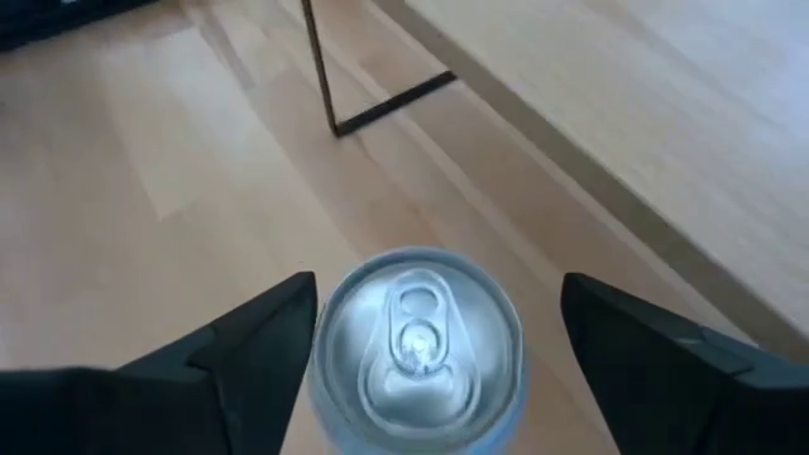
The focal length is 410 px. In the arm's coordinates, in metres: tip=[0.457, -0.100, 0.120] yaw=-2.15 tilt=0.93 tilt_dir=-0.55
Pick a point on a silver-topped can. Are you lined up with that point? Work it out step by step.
Silver-topped can: at (417, 341)
Spot straight below the gripper: (442, 302)
Offset right in the image ≈ -0.007 m
Offset up in the image ≈ -0.011 m
Image right, in the arm's axes = (cos(yaw), sin(yaw)) = (cos(-2.15), sin(-2.15)) = (-0.547, -0.837)
Image up, in the arm's axes = (-sin(yaw), cos(yaw)) = (0.837, -0.547)
Move = offset right × image right + offset up × image up = -0.007 × (-0.547, -0.837) + (-0.011) × (0.837, -0.547) = (-0.005, 0.012) m
Goal = tip + move = (0.457, -0.100) + (-0.005, 0.012) = (0.452, -0.088) m
Distance to move = √((-0.005)² + 0.012²) = 0.013 m
Lined up (within 0.02 m)? 0.013 < 0.02, so yes
